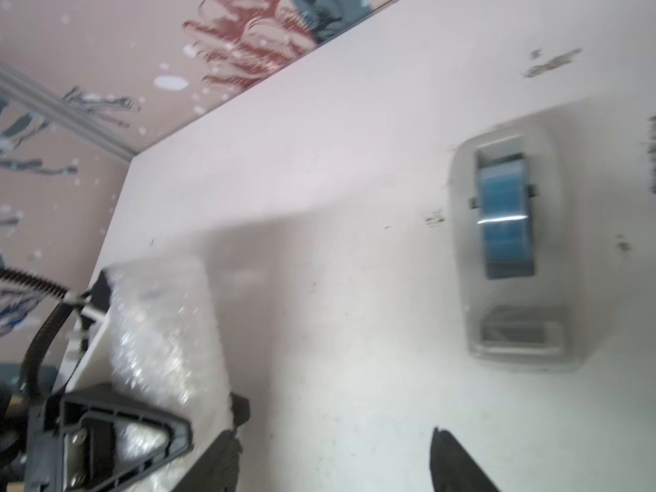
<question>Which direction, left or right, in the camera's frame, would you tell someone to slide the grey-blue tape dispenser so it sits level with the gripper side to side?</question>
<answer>left</answer>
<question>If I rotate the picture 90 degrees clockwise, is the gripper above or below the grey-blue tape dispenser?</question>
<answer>above</answer>
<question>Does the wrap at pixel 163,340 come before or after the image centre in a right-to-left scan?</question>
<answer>after</answer>
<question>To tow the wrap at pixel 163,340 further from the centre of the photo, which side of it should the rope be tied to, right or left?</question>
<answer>left</answer>
